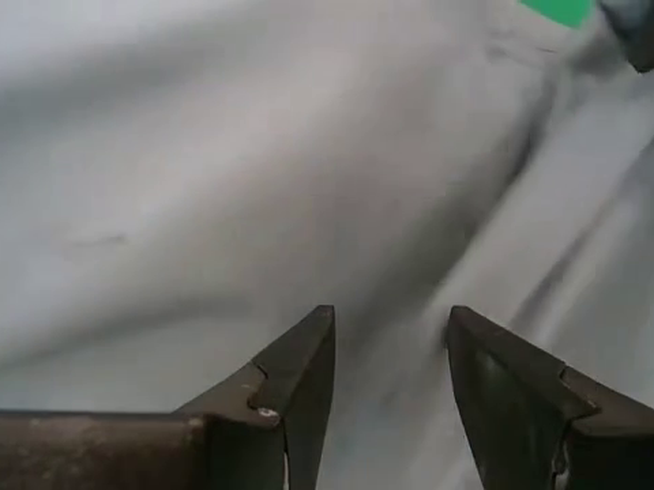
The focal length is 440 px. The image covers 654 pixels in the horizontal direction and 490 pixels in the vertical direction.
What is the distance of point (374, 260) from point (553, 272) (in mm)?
54

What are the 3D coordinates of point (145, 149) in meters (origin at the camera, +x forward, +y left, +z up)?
(0.131, 0.053, 0.028)

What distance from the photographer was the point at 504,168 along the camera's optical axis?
0.142 m

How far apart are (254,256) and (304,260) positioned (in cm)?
1.4

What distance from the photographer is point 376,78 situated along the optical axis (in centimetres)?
13.9

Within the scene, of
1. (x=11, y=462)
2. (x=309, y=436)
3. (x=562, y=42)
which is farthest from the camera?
(x=562, y=42)

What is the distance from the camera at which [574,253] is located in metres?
0.132

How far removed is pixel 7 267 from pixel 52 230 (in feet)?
0.049

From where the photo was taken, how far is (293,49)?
14.0 cm

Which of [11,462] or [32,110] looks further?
[32,110]

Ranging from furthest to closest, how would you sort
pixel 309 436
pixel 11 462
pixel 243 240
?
pixel 243 240 > pixel 309 436 > pixel 11 462

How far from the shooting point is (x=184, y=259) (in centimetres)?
12.3

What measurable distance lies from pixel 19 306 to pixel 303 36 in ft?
0.372

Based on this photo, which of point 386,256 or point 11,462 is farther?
point 386,256

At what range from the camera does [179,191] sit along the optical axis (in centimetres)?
12.6

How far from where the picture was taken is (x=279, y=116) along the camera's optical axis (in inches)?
5.27

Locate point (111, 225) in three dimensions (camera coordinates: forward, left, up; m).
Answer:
(0.125, 0.061, 0.006)

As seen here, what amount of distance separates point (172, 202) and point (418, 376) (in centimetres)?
8.3

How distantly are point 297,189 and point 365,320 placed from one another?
41 millimetres

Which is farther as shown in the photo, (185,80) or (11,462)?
(185,80)

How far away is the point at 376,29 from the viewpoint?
143 mm

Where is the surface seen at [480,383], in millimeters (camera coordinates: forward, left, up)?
(82, -29, -26)

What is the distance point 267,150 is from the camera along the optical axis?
12.9 cm
